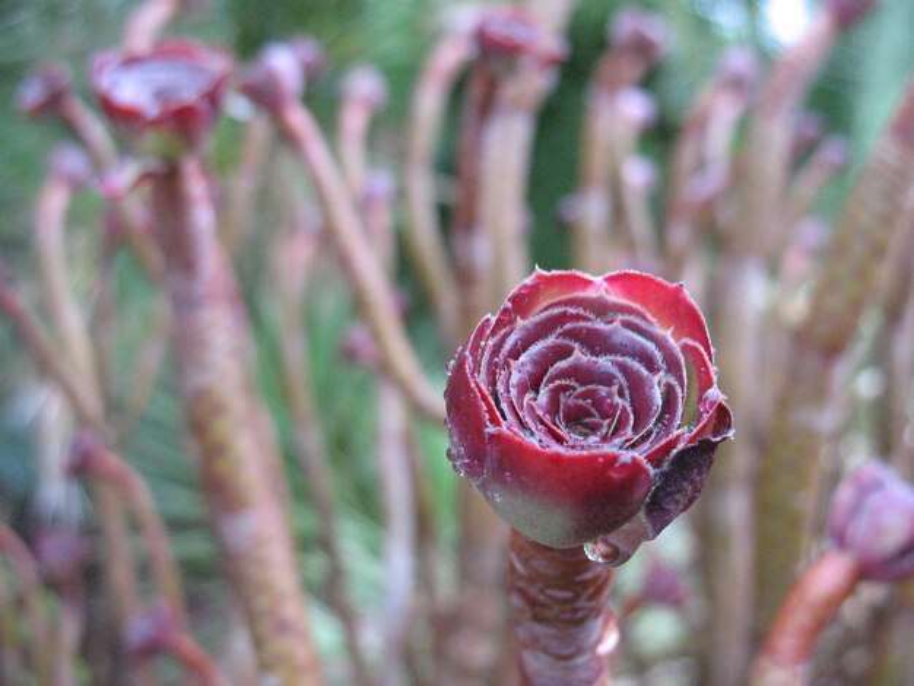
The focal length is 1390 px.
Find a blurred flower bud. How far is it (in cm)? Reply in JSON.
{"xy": [162, 94], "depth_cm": 37.0}
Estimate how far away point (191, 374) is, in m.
0.389
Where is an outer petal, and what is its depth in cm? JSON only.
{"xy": [562, 489], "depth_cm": 23.0}
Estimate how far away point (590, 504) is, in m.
0.230
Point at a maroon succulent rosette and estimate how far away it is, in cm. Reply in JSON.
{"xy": [586, 407], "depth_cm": 23.8}
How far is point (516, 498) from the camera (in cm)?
23.3
